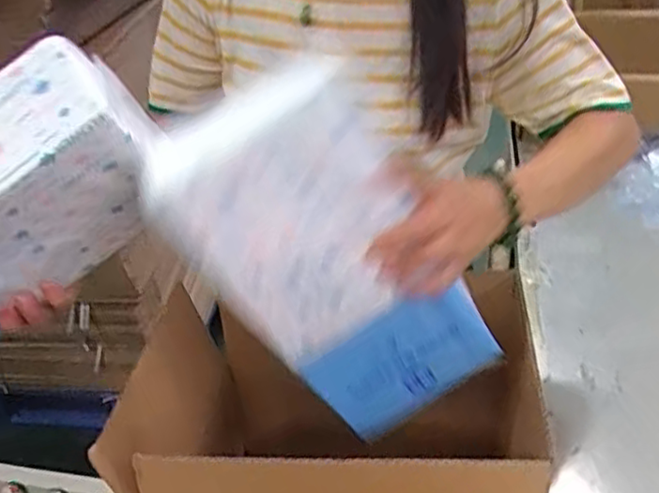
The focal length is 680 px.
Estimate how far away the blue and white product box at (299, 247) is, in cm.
54.5
